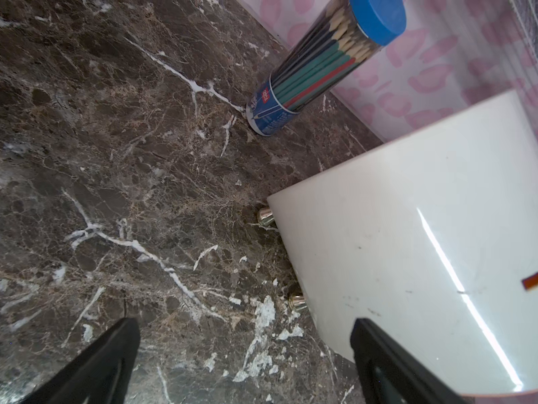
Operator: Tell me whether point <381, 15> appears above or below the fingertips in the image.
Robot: above
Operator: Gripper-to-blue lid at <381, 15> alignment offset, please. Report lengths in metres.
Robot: right by 0.116, up by 0.133
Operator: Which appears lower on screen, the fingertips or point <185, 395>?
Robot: point <185, 395>
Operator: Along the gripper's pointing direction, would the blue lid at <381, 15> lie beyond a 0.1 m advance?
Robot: yes
